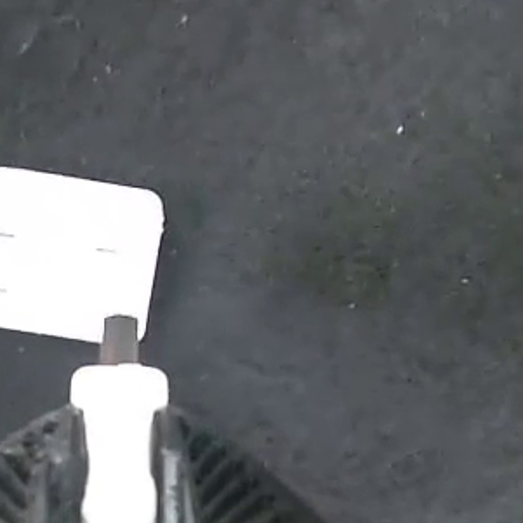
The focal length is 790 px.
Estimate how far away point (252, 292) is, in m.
0.175
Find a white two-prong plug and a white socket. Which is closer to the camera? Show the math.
White two-prong plug: pixel (117, 496), depth: about 12.5 cm
White socket: pixel (32, 252), depth: about 15.8 cm
Depths: 12.5 < 15.8
Closer to the camera: white two-prong plug
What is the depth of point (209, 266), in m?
0.173
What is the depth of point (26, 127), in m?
0.160
